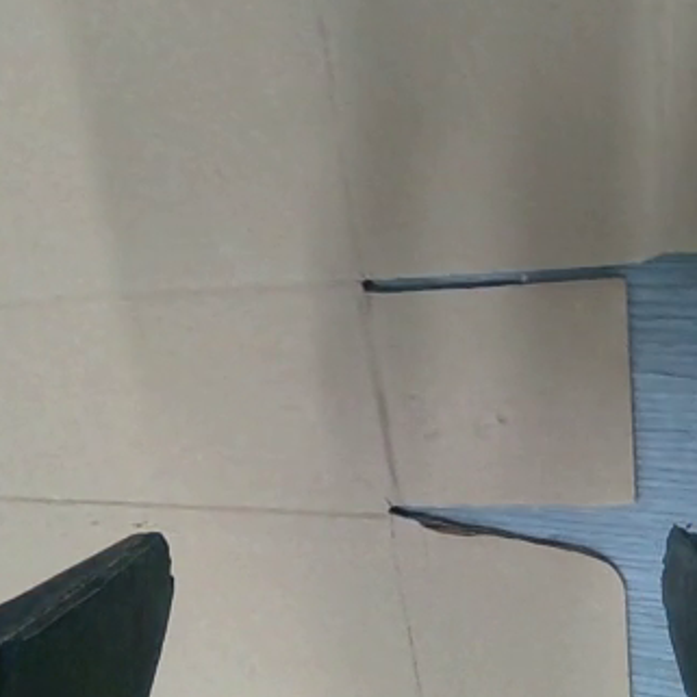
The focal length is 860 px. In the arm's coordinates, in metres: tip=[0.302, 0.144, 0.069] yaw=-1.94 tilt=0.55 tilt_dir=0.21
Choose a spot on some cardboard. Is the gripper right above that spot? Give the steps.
Cardboard: at (507, 378)
Spot straight below the gripper: (488, 425)
Gap right in the image ≈ 0.004 m
Gap up in the image ≈ 0.012 m
Image right, in the arm's axes = (cos(yaw), sin(yaw)) = (cos(-1.94), sin(-1.94)) = (-0.361, -0.933)
Image up, in the arm's axes = (-sin(yaw), cos(yaw)) = (0.933, -0.361)
Move = gap right * image right + gap up * image up = 0.004 * (-0.361, -0.933) + 0.012 * (0.933, -0.361) = (0.010, -0.008) m
New position = tip + move = (0.302, 0.144) + (0.010, -0.008) = (0.312, 0.136) m
Length of the move = sqrt(0.010^2 + (-0.008)^2) = 0.013 m
Lined up (within 0.02 m)? 0.013 < 0.02, so yes
